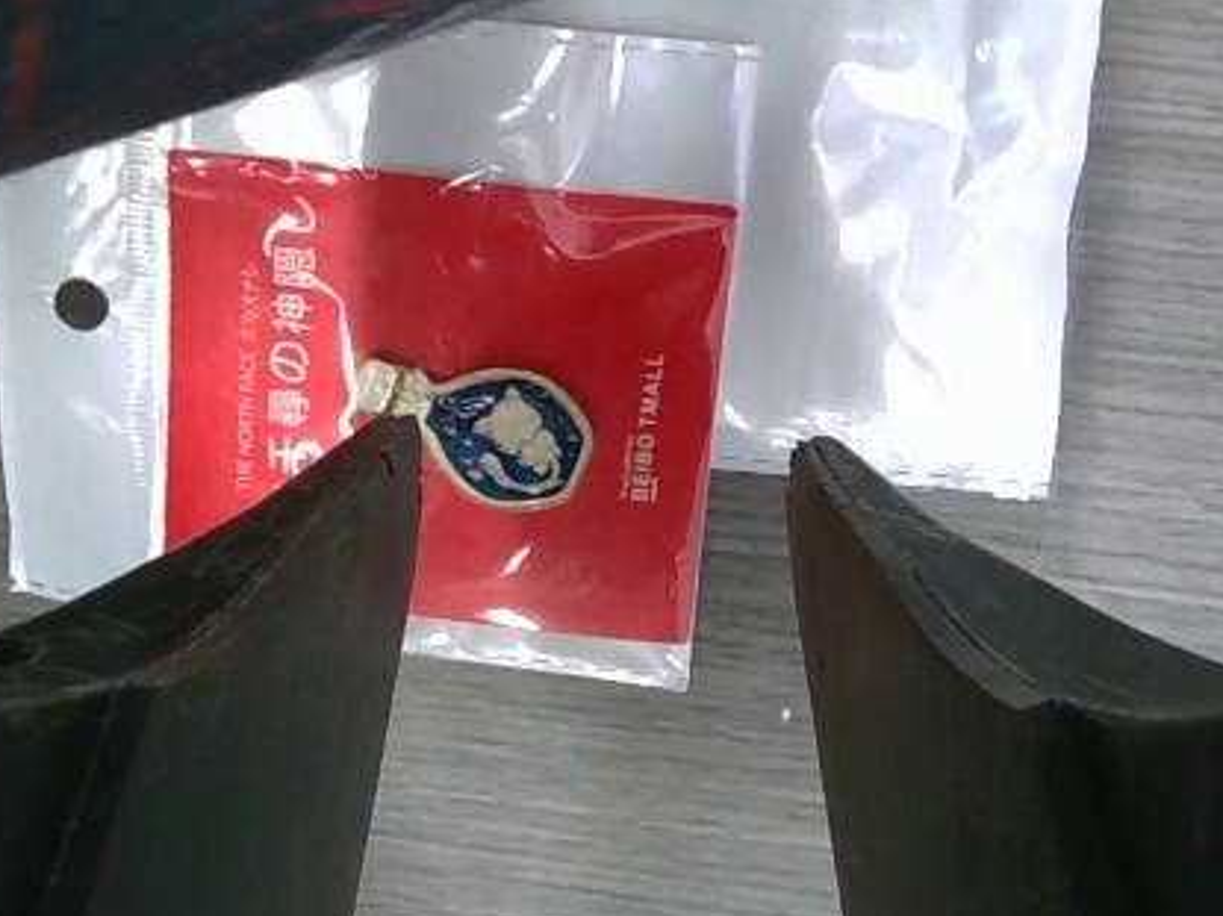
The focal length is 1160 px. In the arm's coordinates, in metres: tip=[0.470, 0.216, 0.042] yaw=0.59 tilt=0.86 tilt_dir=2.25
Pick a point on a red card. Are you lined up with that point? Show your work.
Red card: at (310, 269)
Going straight down, the gripper lands at: (610, 445)
Gap right in the image ≈ -0.044 m
Gap up in the image ≈ 0.024 m
Image right, in the arm's axes = (cos(yaw), sin(yaw)) = (cos(0.59), sin(0.59)) = (0.831, 0.556)
Image up, in the arm's axes = (-sin(yaw), cos(yaw)) = (-0.556, 0.831)
Move = gap right * image right + gap up * image up = -0.044 * (0.831, 0.556) + 0.024 * (-0.556, 0.831) = (-0.050, -0.005) m
New position = tip + move = (0.470, 0.216) + (-0.050, -0.005) = (0.420, 0.211) m
Distance to move = sqrt((-0.050)^2 + (-0.005)^2) = 0.050 m
Lined up (within 0.02 m)? 0.050 >= 0.02, so no
